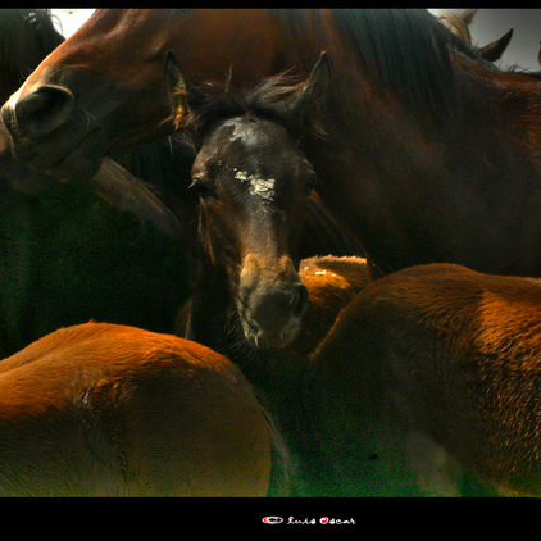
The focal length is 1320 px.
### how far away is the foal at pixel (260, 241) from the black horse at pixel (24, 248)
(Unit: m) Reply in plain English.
The vector from the black horse at pixel (24, 248) to the foal at pixel (260, 241) has a length of 0.61 m.

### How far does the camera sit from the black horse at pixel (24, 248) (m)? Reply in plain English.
The black horse at pixel (24, 248) has a depth from the camera of 3.13 m.

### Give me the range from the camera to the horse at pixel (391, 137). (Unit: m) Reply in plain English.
Looking through the camera, the horse at pixel (391, 137) is about 3.30 m away.

